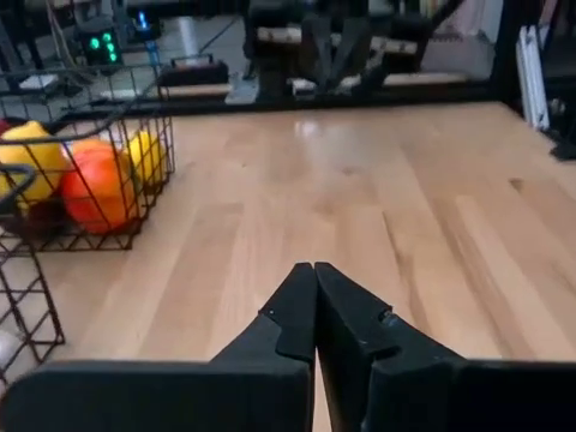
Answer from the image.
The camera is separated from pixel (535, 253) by 315 mm.
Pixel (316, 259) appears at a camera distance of 326 mm.
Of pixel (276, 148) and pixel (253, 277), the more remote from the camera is pixel (276, 148).
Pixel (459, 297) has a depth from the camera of 282 mm.
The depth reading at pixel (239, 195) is 421 mm.
